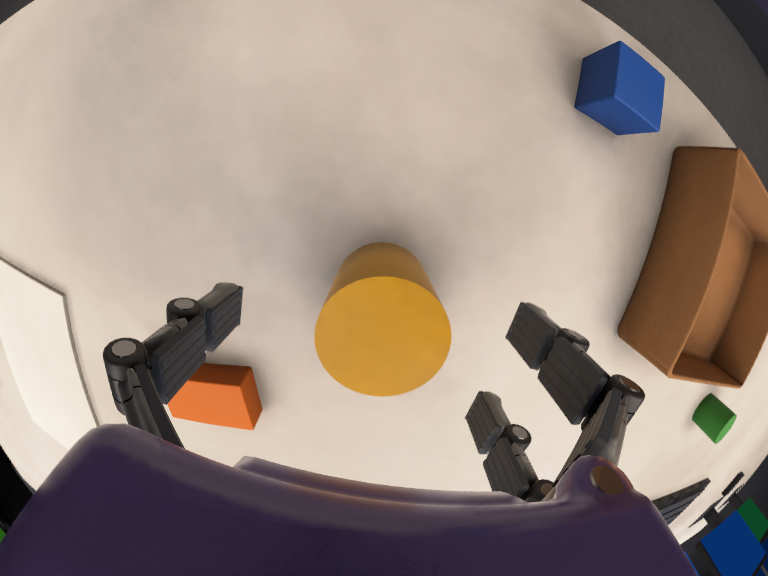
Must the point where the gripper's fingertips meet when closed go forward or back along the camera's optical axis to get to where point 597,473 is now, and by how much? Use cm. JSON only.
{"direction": "back", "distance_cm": 10.8}

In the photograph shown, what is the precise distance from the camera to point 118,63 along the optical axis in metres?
0.148

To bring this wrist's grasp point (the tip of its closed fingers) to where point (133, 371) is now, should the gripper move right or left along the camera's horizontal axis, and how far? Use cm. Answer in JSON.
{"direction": "left", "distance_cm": 6.3}

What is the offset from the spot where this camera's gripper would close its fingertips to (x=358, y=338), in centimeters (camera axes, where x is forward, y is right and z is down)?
(0.0, -0.6, 0.0)

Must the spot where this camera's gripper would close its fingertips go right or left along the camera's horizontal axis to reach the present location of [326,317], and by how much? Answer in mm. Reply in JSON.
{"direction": "left", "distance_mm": 20}

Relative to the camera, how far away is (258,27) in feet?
0.506

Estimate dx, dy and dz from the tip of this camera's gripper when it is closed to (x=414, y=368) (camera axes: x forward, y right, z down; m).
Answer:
(0.006, 0.021, 0.016)

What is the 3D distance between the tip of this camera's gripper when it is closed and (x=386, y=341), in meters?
0.007

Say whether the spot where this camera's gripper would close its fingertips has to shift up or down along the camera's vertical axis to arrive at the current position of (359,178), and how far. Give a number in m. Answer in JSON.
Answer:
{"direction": "up", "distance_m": 0.097}

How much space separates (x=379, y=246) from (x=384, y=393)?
91 millimetres

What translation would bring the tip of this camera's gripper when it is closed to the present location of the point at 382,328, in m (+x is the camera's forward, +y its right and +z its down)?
(-0.002, 0.005, -0.005)

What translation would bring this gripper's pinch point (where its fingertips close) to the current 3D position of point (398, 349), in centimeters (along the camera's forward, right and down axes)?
(0.2, 1.3, 0.6)

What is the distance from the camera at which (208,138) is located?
0.595 feet

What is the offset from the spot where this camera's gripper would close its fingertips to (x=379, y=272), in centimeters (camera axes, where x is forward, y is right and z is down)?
(-0.4, 0.4, -3.1)

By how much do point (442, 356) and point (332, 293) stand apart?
0.203ft

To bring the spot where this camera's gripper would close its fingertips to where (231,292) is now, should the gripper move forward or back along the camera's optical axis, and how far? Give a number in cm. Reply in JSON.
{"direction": "back", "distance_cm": 2.0}

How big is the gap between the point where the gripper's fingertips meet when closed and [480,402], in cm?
6.7

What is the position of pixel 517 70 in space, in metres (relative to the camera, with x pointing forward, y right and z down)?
(0.169, 0.095, -0.155)

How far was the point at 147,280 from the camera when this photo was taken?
216mm

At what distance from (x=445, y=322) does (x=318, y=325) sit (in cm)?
6.0
